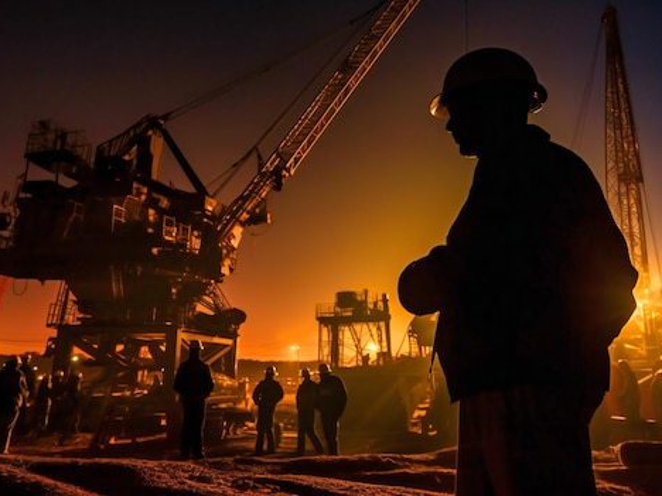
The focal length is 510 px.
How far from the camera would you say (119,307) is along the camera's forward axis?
2385cm

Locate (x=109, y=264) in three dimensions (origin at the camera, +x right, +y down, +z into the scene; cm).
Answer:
(-997, 76, 2325)

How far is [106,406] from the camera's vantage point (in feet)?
57.2

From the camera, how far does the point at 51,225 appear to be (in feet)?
78.5

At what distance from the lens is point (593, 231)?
169 cm

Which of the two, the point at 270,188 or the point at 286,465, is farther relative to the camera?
the point at 270,188

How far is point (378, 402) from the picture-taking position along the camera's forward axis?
23.1m

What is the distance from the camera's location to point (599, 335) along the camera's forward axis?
5.41 ft

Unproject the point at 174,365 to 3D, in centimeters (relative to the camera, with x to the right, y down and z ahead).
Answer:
(-657, 493, 2167)

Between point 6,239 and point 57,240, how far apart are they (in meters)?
3.20

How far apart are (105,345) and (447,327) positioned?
24128 mm

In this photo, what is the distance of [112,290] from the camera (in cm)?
2350

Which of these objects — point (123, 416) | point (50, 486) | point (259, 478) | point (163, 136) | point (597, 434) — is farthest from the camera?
point (163, 136)

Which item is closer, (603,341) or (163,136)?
(603,341)

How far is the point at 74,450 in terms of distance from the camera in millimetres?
14598

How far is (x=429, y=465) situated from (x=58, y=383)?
52.7 feet

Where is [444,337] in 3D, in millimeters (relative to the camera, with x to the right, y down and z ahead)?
(402, 314, 1806)

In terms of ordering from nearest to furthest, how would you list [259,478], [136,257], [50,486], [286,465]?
[50,486], [259,478], [286,465], [136,257]

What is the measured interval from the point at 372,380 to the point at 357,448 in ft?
23.5

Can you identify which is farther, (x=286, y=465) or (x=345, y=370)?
(x=345, y=370)

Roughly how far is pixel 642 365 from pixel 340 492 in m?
21.1

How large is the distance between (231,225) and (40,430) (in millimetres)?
14143

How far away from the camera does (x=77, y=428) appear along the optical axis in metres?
18.4
